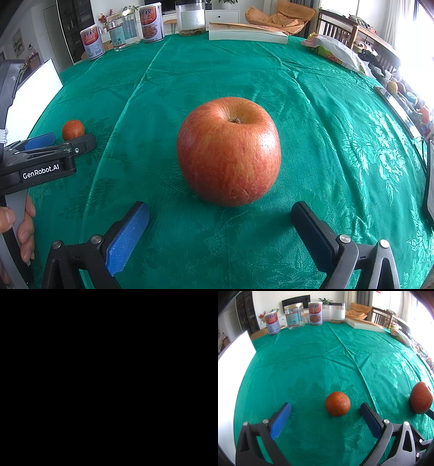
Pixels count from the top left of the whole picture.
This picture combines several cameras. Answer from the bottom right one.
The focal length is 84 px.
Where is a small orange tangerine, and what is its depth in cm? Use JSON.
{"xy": [337, 403], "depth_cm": 8.7}
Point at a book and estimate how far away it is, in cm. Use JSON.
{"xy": [364, 325], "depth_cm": 29.5}
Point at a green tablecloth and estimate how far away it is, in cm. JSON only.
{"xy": [312, 355], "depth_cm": 18.0}
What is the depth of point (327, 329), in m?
0.28
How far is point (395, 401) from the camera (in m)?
0.11
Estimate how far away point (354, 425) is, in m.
0.10
